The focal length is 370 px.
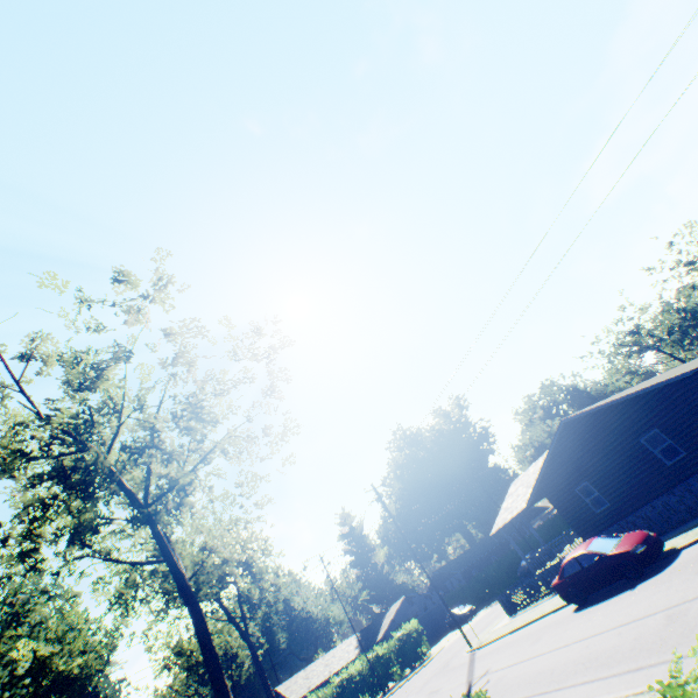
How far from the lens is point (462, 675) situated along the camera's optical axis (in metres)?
18.2

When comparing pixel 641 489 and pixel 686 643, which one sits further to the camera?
pixel 641 489

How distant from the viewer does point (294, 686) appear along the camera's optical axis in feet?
139

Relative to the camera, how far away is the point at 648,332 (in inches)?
2467

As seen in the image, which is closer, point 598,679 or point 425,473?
point 598,679

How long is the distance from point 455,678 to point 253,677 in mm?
51866

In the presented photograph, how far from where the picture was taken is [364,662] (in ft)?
106

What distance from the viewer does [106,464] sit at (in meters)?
16.9

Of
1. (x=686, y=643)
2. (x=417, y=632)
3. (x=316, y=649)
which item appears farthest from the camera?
(x=316, y=649)

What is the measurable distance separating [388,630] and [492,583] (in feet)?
44.6

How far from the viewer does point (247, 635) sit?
41229 mm

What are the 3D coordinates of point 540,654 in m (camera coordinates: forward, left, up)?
(13.08, -6.90, -11.09)

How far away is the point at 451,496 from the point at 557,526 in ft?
66.3

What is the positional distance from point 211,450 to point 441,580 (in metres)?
57.2

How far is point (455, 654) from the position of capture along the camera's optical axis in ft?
82.8

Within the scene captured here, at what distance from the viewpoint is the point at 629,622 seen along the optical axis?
10317 millimetres

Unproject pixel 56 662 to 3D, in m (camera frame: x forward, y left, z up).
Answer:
(42.92, 34.31, -36.90)

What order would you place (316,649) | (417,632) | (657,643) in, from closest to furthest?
1. (657,643)
2. (417,632)
3. (316,649)

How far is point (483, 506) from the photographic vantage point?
67210mm

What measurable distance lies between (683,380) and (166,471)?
2863cm

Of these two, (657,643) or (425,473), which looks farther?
(425,473)

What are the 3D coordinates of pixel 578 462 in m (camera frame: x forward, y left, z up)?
(21.75, -13.57, -6.78)

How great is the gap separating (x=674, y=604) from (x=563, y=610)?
9.02 metres
